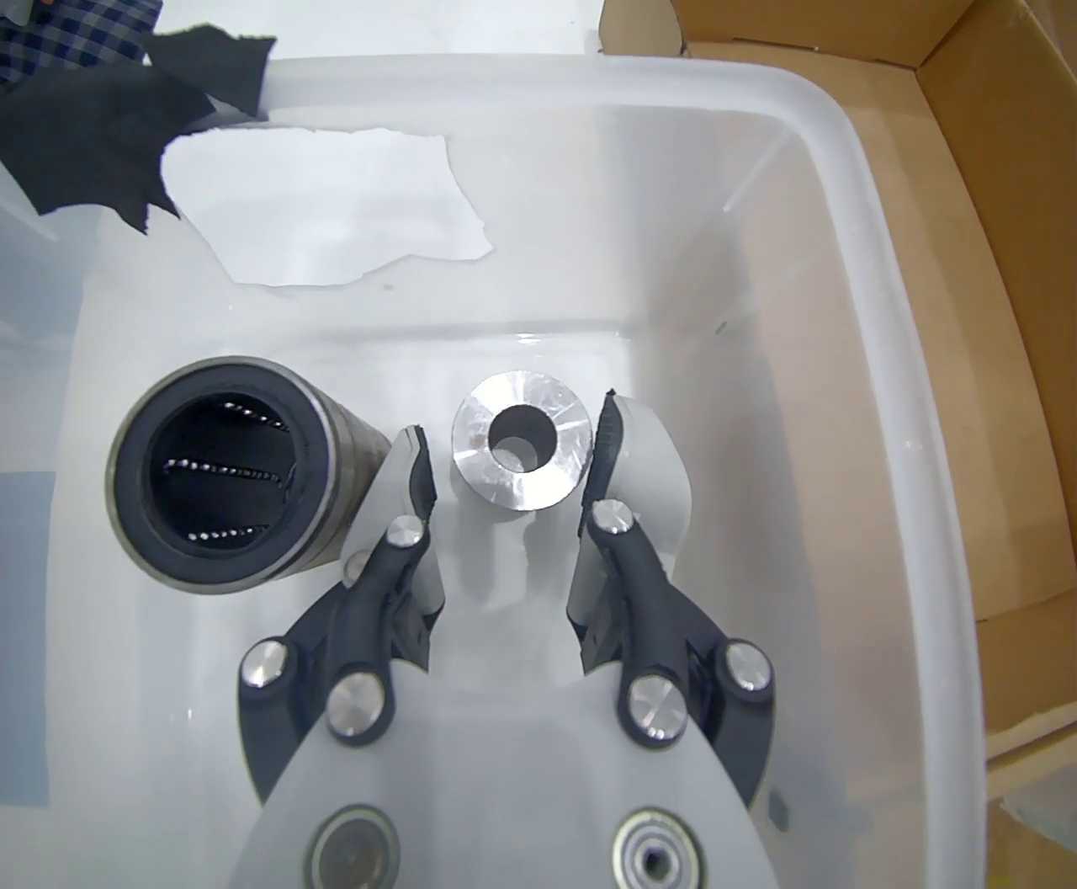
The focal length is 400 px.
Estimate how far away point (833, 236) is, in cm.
7.5
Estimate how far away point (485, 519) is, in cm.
15.4
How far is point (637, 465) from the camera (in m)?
0.10
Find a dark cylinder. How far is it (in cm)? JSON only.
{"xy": [237, 476], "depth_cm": 11.4}
